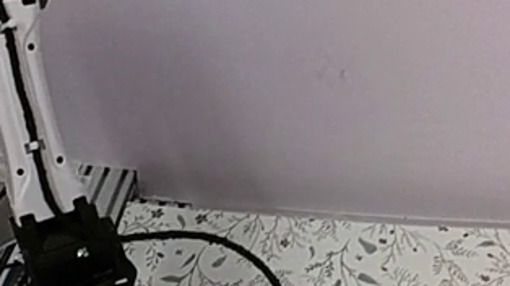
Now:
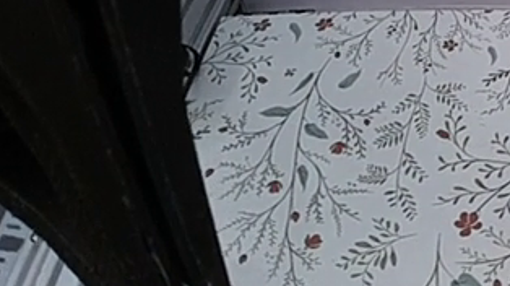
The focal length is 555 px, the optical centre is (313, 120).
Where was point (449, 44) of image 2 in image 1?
[284, 242]
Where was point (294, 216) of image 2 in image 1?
out of view
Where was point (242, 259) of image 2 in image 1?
out of view
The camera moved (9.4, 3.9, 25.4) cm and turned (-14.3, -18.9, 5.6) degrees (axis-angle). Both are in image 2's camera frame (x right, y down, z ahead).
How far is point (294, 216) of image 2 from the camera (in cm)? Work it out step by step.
In image 1: out of view, so can't triangulate
Estimated depth: about 38.5 cm
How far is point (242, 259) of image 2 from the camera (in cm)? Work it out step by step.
In image 1: out of view, so can't triangulate
Estimated depth: about 36.9 cm
